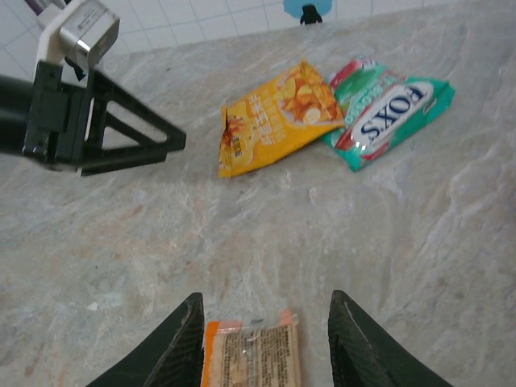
If someone at the camera is told to take the leftmost of the two, which do they pick, the green packet at pixel (385, 105) or the yellow-orange corn chip packet at pixel (291, 110)?
the yellow-orange corn chip packet
For an arm entering from the left edge of the camera's view, which of the yellow-orange corn chip packet at pixel (291, 110) or the green packet at pixel (385, 105) is first in line?
the yellow-orange corn chip packet
